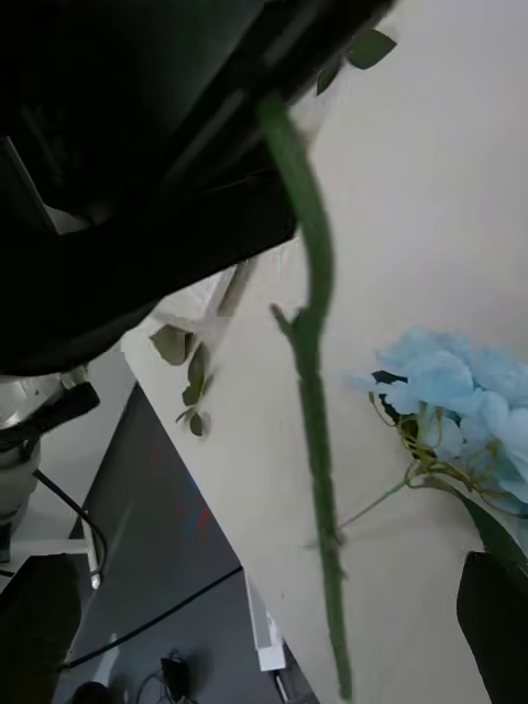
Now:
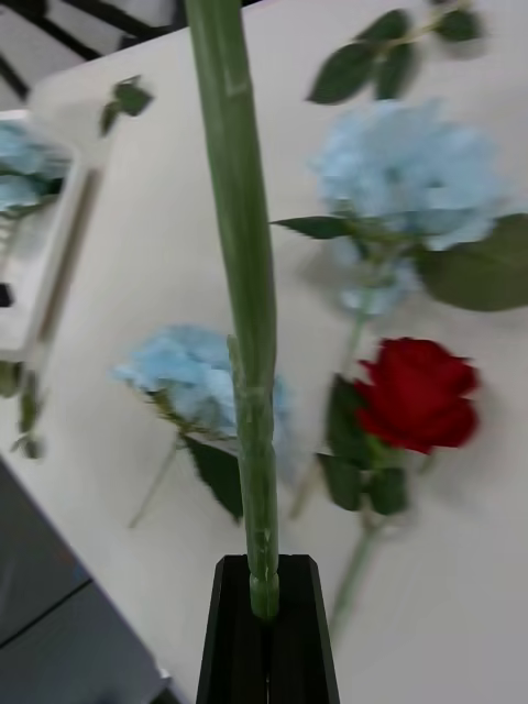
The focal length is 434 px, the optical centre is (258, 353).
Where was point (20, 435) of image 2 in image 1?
[187, 406]
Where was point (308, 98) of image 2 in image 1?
out of view
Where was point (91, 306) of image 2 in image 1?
[284, 286]
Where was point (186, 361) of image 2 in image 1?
[467, 390]
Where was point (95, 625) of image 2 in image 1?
[198, 583]
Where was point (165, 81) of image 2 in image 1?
[416, 25]
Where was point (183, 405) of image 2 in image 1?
[439, 441]
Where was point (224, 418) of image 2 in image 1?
[503, 473]
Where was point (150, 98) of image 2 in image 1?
[390, 47]
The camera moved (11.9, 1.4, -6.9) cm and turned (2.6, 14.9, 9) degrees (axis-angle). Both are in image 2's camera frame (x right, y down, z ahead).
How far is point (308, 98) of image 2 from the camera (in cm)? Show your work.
In image 1: out of view, so can't triangulate
Estimated depth ≈ 42.5 cm
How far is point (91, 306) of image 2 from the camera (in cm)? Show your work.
In image 1: (284, 286)
Lens distortion: small
With the camera's turn undone = (284, 286) rotated by (-2.6, -14.9, -9) degrees = (161, 311)
Shift in x = 161 - 91 = 70 px
Pixels from centre = 161 - 258 = -97 px
Depth = (focal length × move right - pixels from centre × move ahead) / shift = (434 × 11.9 - (-97) × (-6.9)) / 70 = (5164.6 - 669.3) / 70 = 4495.3 / 70 = 64.2 cm
